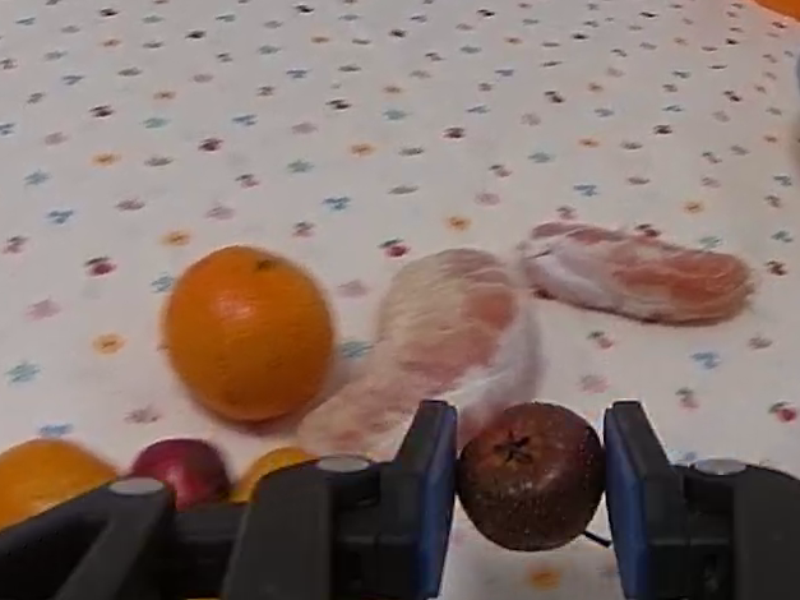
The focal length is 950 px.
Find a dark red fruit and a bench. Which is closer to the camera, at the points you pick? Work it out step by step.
Dark red fruit: at (528, 475), depth ≈ 13.2 cm
Bench: at (33, 110), depth ≈ 30.3 cm
Comparison: 13.2 < 30.3
Answer: dark red fruit
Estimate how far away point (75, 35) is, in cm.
35.6
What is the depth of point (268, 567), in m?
0.079
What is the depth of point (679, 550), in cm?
9.9
